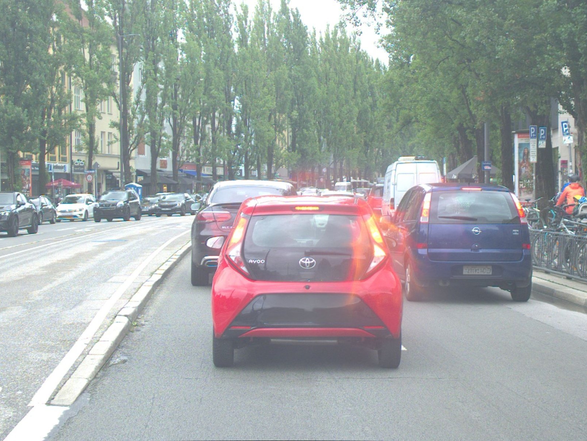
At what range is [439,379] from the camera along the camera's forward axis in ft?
33.9

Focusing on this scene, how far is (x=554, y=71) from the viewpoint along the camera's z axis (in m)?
35.2

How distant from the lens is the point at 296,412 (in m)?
8.76

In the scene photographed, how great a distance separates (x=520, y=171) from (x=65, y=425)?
1829 inches

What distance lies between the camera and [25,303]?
15.7 m

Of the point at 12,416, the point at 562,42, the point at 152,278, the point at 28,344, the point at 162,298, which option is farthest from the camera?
the point at 562,42

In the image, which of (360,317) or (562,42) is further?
(562,42)

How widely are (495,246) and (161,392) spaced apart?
24.8 feet

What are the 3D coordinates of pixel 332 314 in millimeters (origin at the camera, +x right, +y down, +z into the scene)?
(320, 770, 10359)

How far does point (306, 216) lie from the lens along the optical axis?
10.5 meters

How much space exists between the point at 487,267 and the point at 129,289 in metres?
4.92

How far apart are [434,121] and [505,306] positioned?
55134mm

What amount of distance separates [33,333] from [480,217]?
646cm

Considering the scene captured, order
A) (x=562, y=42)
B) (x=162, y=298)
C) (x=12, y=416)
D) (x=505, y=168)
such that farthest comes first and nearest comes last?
(x=505, y=168)
(x=562, y=42)
(x=162, y=298)
(x=12, y=416)

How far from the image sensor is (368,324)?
1021cm

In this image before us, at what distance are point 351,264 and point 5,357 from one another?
323cm

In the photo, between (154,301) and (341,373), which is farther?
(154,301)

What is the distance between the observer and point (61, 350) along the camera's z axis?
1160 cm

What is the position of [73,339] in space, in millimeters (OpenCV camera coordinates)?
(-2119, 1142, 12107)

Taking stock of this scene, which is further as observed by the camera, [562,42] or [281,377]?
[562,42]

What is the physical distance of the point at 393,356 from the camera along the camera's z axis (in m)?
10.6

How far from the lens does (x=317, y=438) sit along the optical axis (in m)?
7.89

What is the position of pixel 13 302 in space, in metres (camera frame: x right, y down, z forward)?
(-3.52, 1.02, 15.74)
